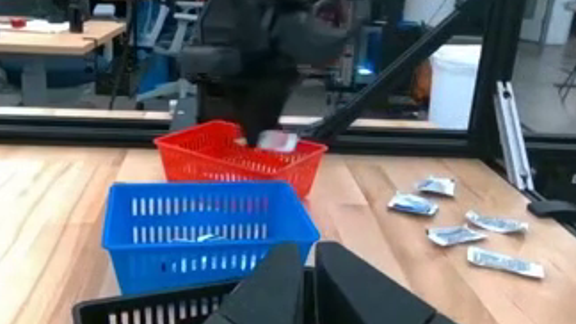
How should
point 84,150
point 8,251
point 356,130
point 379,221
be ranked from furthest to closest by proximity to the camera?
point 356,130
point 84,150
point 379,221
point 8,251

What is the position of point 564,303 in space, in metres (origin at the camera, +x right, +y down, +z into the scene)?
(0.218, 0.112, 0.462)

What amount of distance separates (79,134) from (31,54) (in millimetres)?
1422

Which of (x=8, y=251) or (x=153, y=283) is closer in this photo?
(x=153, y=283)

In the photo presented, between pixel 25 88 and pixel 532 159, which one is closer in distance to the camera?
pixel 532 159

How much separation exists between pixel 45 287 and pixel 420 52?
0.565m

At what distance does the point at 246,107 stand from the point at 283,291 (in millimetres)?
488

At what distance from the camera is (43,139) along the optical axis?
758 mm

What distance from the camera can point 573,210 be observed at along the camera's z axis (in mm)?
635

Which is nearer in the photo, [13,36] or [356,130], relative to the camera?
[356,130]

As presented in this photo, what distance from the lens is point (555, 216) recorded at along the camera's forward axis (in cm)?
63.0

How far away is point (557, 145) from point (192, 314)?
0.661m

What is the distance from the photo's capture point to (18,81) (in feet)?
9.045

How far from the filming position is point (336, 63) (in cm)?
56.4

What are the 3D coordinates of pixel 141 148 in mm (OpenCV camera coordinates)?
(-198, -18, 768)

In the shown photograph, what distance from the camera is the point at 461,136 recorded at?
2.782 ft

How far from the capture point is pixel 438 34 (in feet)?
2.573

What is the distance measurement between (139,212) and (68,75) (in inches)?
102.80

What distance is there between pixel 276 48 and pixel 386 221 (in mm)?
206

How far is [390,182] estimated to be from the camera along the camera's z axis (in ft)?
2.296

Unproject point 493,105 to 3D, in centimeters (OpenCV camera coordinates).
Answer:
(27.9, -7.6, 80.0)

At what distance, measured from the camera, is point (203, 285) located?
0.349 m

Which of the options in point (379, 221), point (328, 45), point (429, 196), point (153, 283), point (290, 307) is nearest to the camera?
point (290, 307)
